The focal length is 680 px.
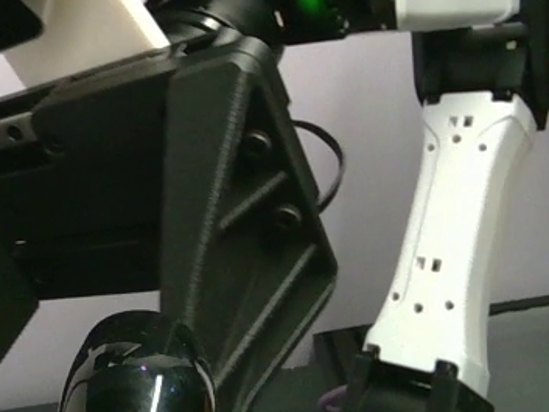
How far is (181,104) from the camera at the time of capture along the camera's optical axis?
0.152 metres

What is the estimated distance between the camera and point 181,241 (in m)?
0.143

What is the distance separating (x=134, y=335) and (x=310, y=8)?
21.7 cm

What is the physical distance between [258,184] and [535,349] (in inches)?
24.16

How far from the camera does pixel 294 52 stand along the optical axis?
69.4cm

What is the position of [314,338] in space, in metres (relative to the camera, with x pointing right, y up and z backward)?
(0.040, -0.146, -0.791)

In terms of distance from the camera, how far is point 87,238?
0.671ft

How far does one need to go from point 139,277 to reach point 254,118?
0.071 m

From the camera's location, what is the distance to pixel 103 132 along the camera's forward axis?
178 mm

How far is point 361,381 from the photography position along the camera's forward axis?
44.1 cm

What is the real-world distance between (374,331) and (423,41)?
194mm

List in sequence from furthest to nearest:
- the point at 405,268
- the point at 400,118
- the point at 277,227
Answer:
the point at 400,118
the point at 405,268
the point at 277,227

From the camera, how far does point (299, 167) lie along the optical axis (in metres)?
0.169

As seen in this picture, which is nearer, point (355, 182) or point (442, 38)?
point (442, 38)

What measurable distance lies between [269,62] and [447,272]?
312 mm

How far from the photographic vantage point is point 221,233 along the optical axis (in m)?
0.154

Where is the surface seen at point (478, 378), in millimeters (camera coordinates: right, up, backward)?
(114, -99, -432)

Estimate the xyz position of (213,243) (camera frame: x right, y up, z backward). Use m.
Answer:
(-0.014, -0.008, -0.149)

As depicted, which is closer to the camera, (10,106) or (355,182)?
(10,106)

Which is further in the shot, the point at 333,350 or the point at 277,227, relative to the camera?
the point at 333,350

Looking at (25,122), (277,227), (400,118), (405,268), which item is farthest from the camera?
(400,118)

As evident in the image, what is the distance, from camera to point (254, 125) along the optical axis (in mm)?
160

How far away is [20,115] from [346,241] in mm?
592
